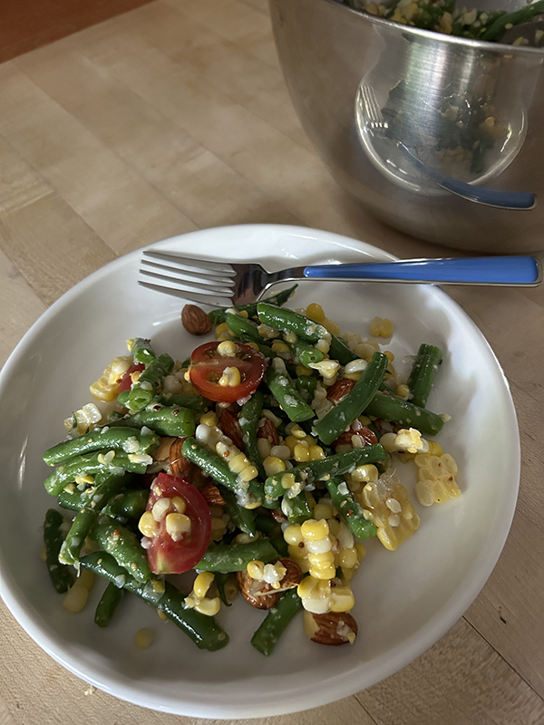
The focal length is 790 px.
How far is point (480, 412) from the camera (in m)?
0.354
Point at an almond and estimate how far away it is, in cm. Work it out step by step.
Pixel: (267, 589)
Edge pixels: (242, 595), (301, 573)
Size in pixels = sqrt((301 - 242)^2 + (595 - 573)^2) = 63 px
Real size ≈ 2.5 cm
Distance = focal length * real size / size in pixels = 790 * 2.5 / 63 = 31.3 cm
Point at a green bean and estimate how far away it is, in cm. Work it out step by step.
Pixel: (160, 602)
Edge pixels: (88, 555), (226, 643)
Size in pixels = sqrt((226 - 88)^2 + (643 - 555)^2) = 164 px
Real size ≈ 6.5 cm
Distance = focal length * real size / size in pixels = 790 * 6.5 / 164 = 31.3 cm
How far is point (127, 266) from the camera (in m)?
0.425
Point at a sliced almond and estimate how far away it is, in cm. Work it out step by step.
Pixel: (331, 628)
Edge pixels: (305, 624), (357, 630)
Size in pixels = sqrt((357 - 305)^2 + (630 - 624)^2) = 52 px
Real size ≈ 2.0 cm
Distance = focal length * real size / size in pixels = 790 * 2.0 / 52 = 30.4 cm
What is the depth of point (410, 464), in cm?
35.4
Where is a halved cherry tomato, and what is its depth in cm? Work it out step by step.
Pixel: (187, 542)
Edge pixels: (177, 573), (179, 478)
Size in pixels = sqrt((179 - 177)^2 + (573 - 478)^2) = 95 px
Real size ≈ 3.7 cm
Distance = focal length * real size / size in pixels = 790 * 3.7 / 95 = 30.8 cm
